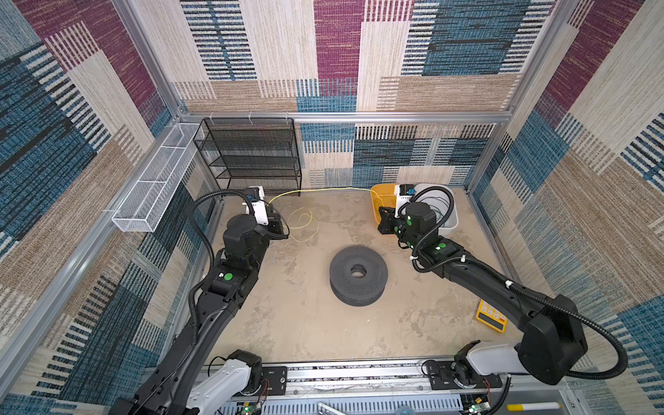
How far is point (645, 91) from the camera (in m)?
0.561
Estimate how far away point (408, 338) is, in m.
0.820
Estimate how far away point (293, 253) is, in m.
1.014
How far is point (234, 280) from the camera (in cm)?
49.5
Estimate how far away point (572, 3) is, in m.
0.726
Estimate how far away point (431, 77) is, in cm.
88.9
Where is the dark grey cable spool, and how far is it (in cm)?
(349, 290), 85.1 cm
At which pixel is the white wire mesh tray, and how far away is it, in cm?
(143, 208), 71.6 cm
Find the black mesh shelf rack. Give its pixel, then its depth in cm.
(246, 157), 112.3 cm
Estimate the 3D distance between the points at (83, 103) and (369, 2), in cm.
75.5
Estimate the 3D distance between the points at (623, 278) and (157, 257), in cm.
125.2
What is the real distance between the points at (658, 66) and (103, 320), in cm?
135.3
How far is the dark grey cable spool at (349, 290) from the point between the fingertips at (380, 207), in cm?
28.6
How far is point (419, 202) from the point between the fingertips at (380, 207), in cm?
19.3
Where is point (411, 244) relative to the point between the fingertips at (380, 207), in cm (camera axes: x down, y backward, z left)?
9.7, 16.2, -4.9
